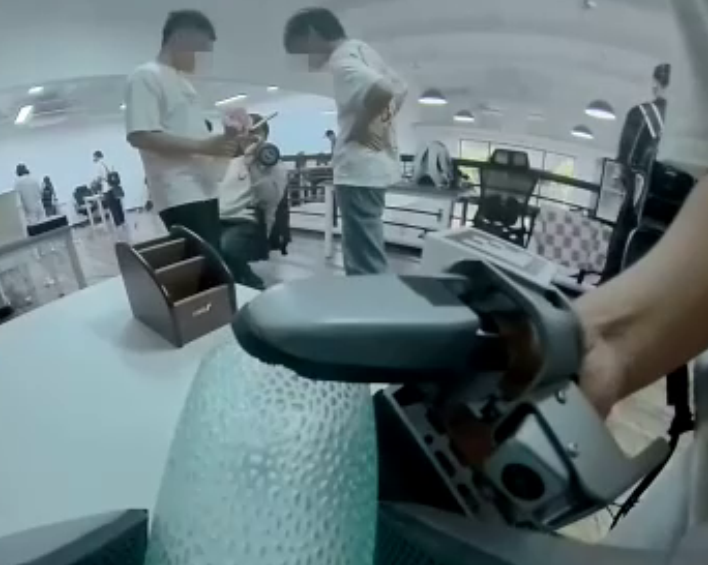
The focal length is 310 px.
Question: How much extra distance from the camera does the spot at pixel (243, 210) have compared with the cup @ (257, 506)? In cm, please. Format: JSON
Answer: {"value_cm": 187}

Question: Need depth of the spot at pixel (195, 357) from the camera. In cm, please. Format: JSON
Answer: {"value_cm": 32}

Question: Give the depth of the spot at pixel (11, 272) relative to the camera. In cm, please. Format: JSON
Answer: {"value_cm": 198}

Question: Judging from the image, how far is the spot at pixel (195, 357) from the cup @ (257, 506)? In cm, please. Format: JSON
Answer: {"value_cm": 31}

Question: Say which is more distant from the camera: the spot at pixel (239, 191) or the spot at pixel (355, 143). Format: JSON
Answer: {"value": "spot at pixel (239, 191)"}

Question: Of the spot at pixel (413, 191) and the spot at pixel (108, 179), which is a longer way from the camera? Format: JSON
Answer: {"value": "spot at pixel (108, 179)"}

